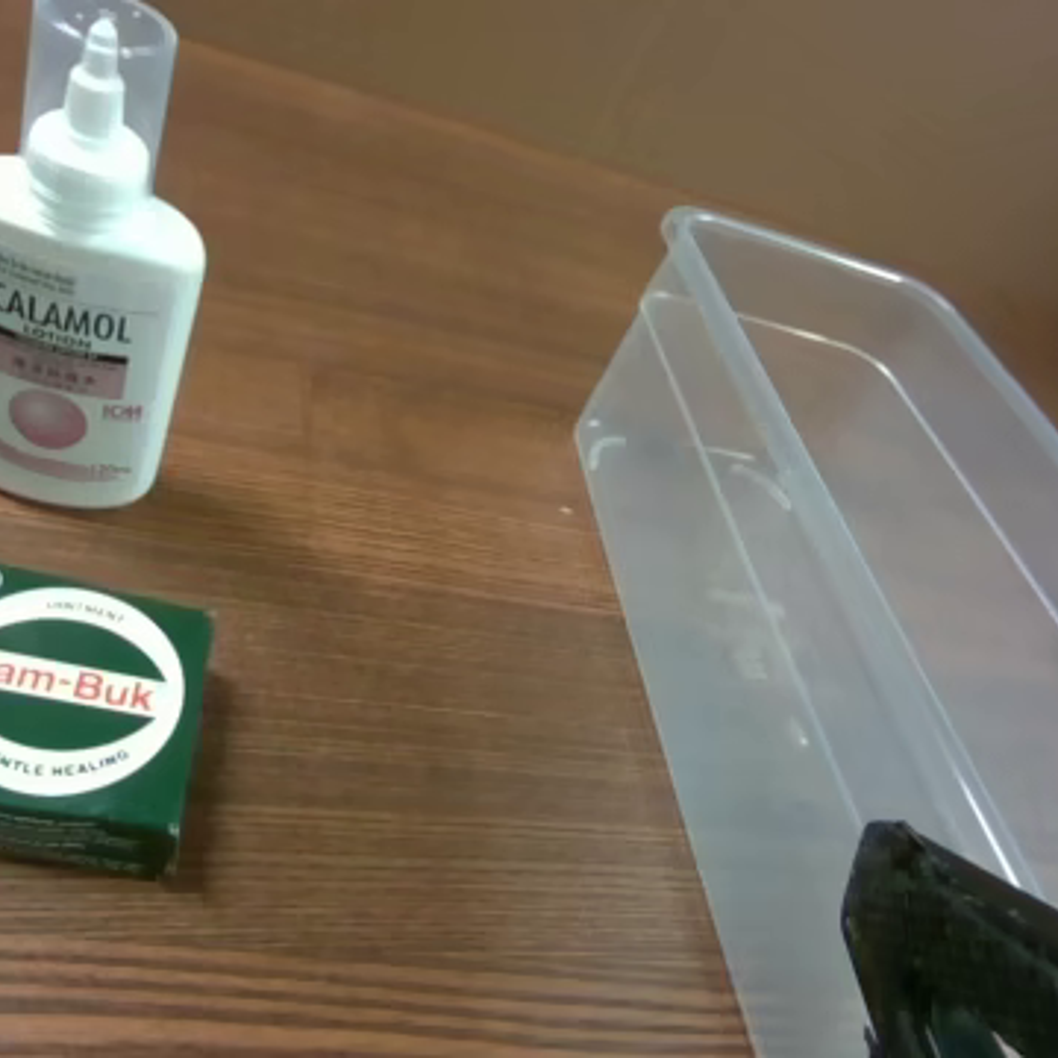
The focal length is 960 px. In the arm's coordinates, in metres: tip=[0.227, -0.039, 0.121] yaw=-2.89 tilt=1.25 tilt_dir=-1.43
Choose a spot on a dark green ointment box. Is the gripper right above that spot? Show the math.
Dark green ointment box: at (33, 762)
Where the gripper would land: below the picture
Offset right in the picture ≈ -0.043 m
Offset up in the picture ≈ 0.064 m
Picture right, in the arm's axes = (cos(yaw), sin(yaw)) = (cos(-2.89), sin(-2.89)) = (-0.969, -0.249)
Picture up, in the arm's axes = (-sin(yaw), cos(yaw)) = (0.249, -0.969)
Move = offset right * picture right + offset up * picture up = -0.043 * (-0.969, -0.249) + 0.064 * (0.249, -0.969) = (0.058, -0.051) m
New position = tip + move = (0.227, -0.039) + (0.058, -0.051) = (0.285, -0.090) m
Length of the move = sqrt(0.058^2 + (-0.051)^2) = 0.077 m
Lined up (within 0.02 m)? 0.077 >= 0.02, so no
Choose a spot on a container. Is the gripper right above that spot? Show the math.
Container: at (891, 509)
Where the gripper would land: below the picture
Offset right in the picture ≈ 0.240 m
Offset up in the picture ≈ 0.225 m
Picture right, in the arm's axes = (cos(yaw), sin(yaw)) = (cos(-2.89), sin(-2.89)) = (-0.969, -0.249)
Picture up, in the arm's axes = (-sin(yaw), cos(yaw)) = (0.249, -0.969)
Move = offset right * picture right + offset up * picture up = 0.240 * (-0.969, -0.249) + 0.225 * (0.249, -0.969) = (-0.177, -0.278) m
New position = tip + move = (0.227, -0.039) + (-0.177, -0.278) = (0.050, -0.317) m
Length of the move = sqrt((-0.177)^2 + (-0.278)^2) = 0.330 m
Lined up (within 0.02 m)? 0.330 >= 0.02, so no
